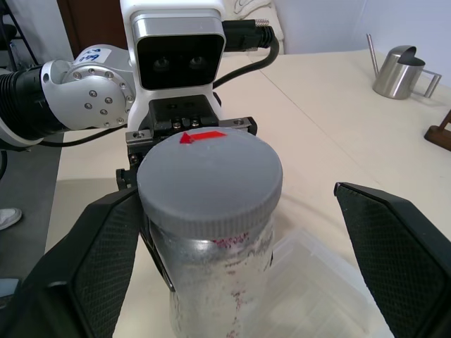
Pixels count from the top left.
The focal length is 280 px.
The span of the grey lid located at column 212, row 188 from edge to edge is 4.5 cm.
The z-distance from the camera to the grey lid located at column 212, row 188 is 8.5 cm.
